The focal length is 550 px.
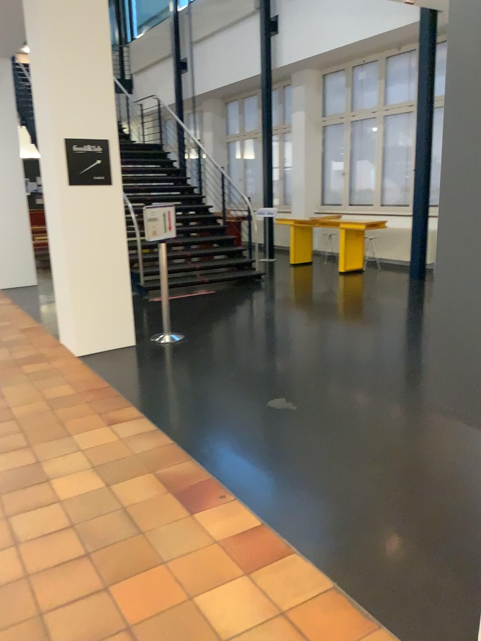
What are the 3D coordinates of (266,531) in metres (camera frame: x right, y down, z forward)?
(0.12, 0.95, 2.47)

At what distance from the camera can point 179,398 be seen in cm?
414

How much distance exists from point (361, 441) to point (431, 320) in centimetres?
195

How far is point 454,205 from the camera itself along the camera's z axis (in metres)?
1.42

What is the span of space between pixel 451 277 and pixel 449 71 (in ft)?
1.73

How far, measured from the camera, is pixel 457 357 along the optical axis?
1.48 metres

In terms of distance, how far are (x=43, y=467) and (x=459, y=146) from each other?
2.72m

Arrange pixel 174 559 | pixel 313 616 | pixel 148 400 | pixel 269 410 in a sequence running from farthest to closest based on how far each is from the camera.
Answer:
pixel 148 400 → pixel 269 410 → pixel 174 559 → pixel 313 616

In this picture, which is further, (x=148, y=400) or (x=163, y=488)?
(x=148, y=400)

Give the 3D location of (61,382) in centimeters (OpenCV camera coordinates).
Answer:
(-147, 51, 447)

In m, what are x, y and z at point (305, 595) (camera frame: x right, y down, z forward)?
(0.25, 1.05, 2.08)

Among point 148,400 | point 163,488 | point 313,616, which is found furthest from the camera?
point 148,400

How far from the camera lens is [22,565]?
2302 millimetres

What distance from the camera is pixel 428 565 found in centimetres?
223

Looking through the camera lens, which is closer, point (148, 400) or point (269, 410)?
point (269, 410)

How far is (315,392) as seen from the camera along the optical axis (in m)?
4.11

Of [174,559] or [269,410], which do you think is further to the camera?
[269,410]

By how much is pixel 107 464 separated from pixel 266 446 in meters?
0.94

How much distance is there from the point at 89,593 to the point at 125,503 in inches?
24.3

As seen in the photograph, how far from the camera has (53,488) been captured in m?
2.89

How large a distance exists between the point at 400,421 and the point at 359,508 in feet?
3.66

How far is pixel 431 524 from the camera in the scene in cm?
250

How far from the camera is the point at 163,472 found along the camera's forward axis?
9.90 feet
